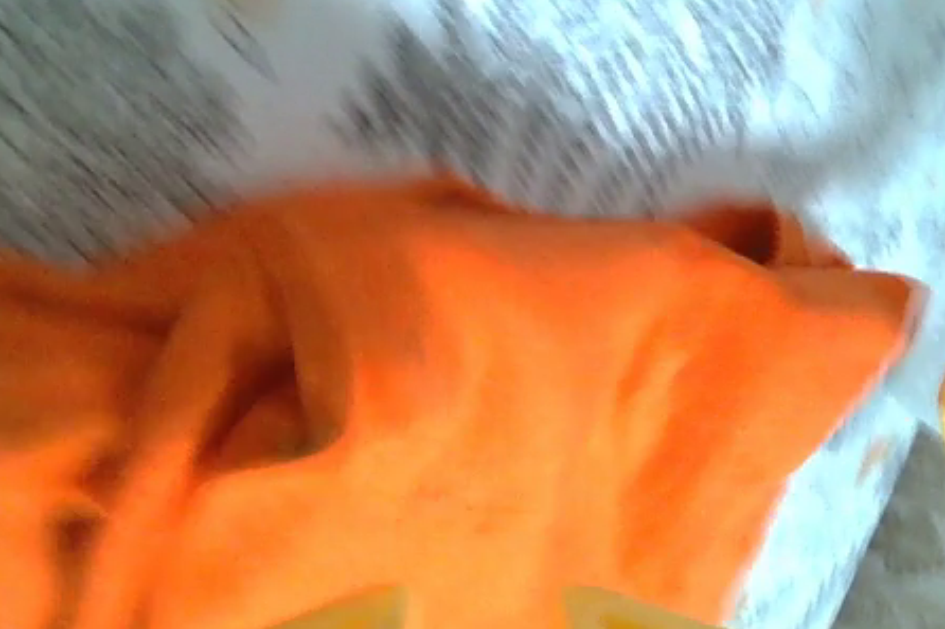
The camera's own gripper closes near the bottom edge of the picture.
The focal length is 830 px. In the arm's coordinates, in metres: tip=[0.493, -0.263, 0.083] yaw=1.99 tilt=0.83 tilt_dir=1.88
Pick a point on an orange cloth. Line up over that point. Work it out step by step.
Orange cloth: pixel (325, 394)
Spot straight below the gripper: (309, 487)
Offset right in the picture ≈ 0.003 m
Offset up in the picture ≈ 0.014 m
Picture right, in the arm's axes = (cos(yaw), sin(yaw)) = (cos(1.99), sin(1.99)) = (-0.407, 0.913)
Picture up, in the arm's axes = (-sin(yaw), cos(yaw)) = (-0.913, -0.407)
Move = offset right × picture right + offset up × picture up = 0.003 × (-0.407, 0.913) + 0.014 × (-0.913, -0.407) = (-0.014, -0.003) m
Goal = tip + move = (0.493, -0.263) + (-0.014, -0.003) = (0.479, -0.266) m
Distance to move = √((-0.014)² + (-0.003)²) = 0.014 m
Already lined up (within 0.02 m)? 0.014 < 0.02, so yes
